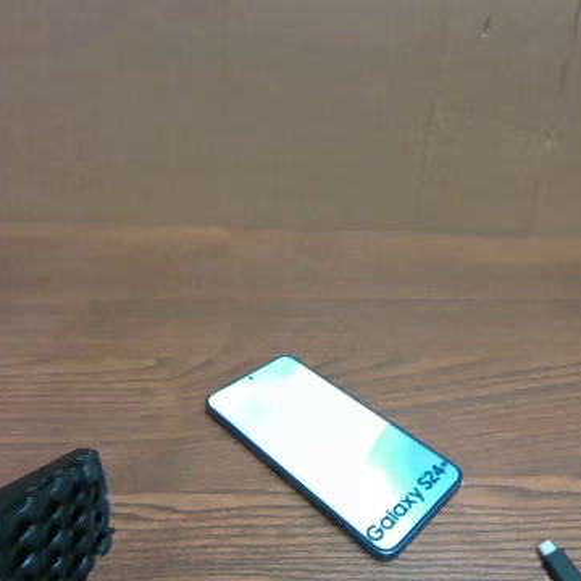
Query: How far from the camera would you say the phone near (362,468) is?
Result: about 30.1 centimeters
Query: What is the lateral distance, with direction, from the gripper tips to the phone near (362,468)?
Result: right: 0.1 centimeters
